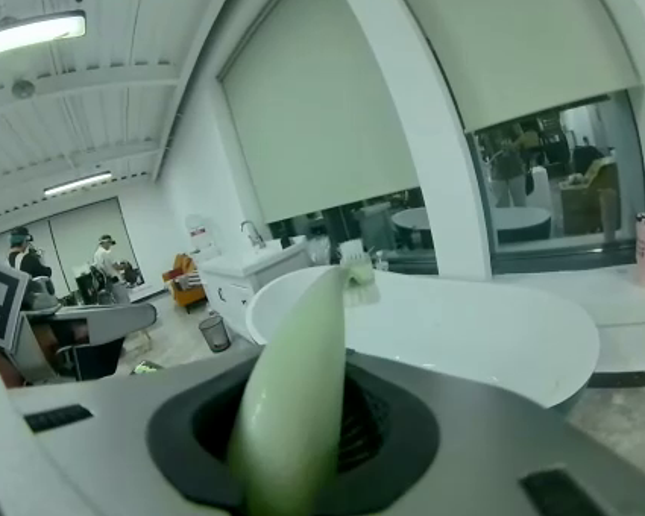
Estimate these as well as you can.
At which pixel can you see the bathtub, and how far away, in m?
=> (478, 319), 0.84 m
